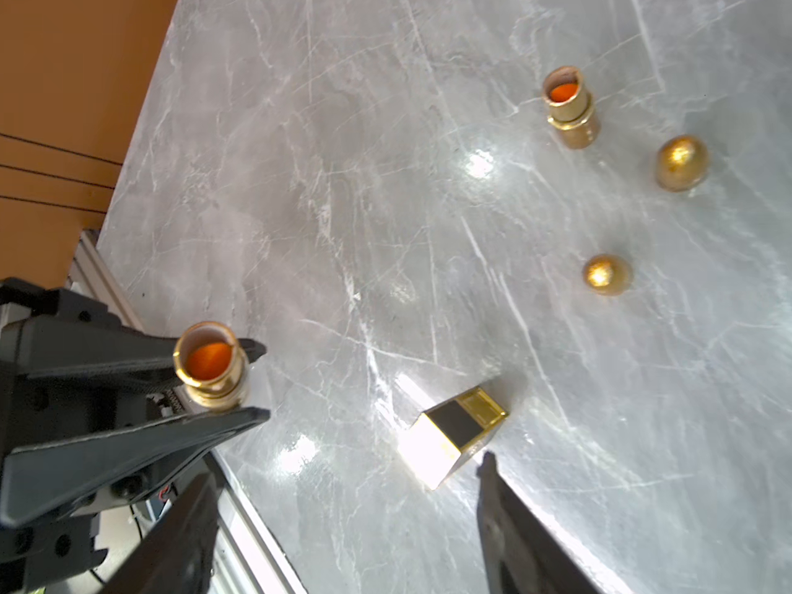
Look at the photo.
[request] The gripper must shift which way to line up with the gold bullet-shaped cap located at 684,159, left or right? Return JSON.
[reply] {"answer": "right"}
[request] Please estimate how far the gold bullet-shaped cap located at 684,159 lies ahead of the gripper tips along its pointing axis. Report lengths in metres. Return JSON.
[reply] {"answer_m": 0.106}
